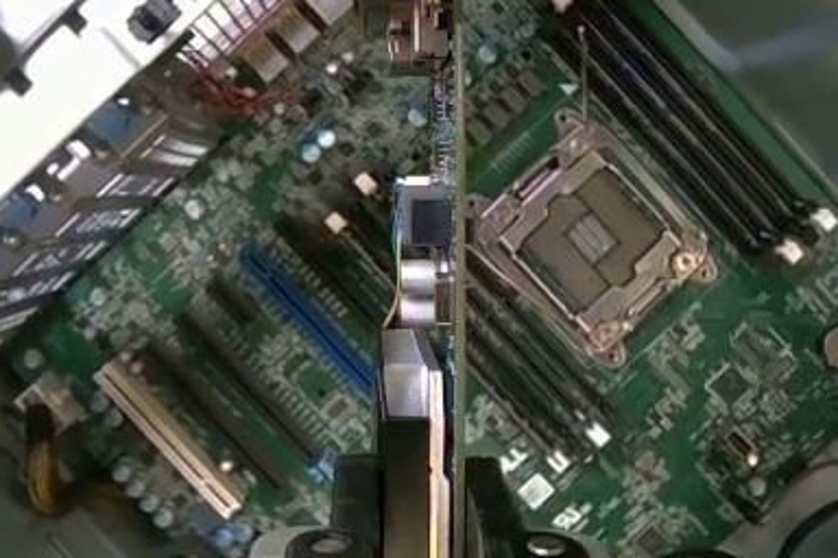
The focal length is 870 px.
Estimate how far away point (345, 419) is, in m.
0.385
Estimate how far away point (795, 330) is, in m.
0.382
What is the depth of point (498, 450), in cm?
38.6
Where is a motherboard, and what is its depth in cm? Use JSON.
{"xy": [684, 323], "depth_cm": 38.2}
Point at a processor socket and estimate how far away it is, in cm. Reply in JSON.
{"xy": [585, 232], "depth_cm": 38.0}
